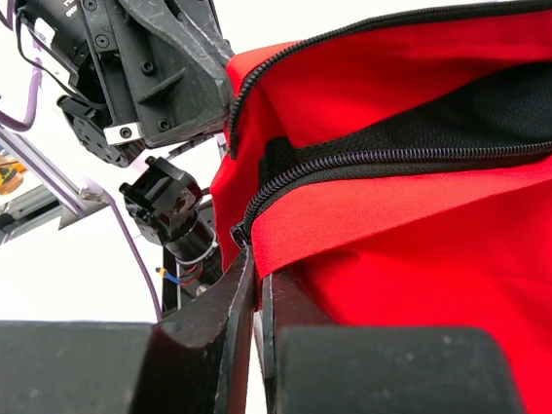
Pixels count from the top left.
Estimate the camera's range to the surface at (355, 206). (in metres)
0.12 metres
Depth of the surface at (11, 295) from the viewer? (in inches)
27 inches
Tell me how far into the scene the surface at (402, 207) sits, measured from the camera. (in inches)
5 inches
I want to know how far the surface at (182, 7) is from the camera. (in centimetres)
17 centimetres
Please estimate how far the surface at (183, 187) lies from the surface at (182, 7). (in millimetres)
297 millimetres
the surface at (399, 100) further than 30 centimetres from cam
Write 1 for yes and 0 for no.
0
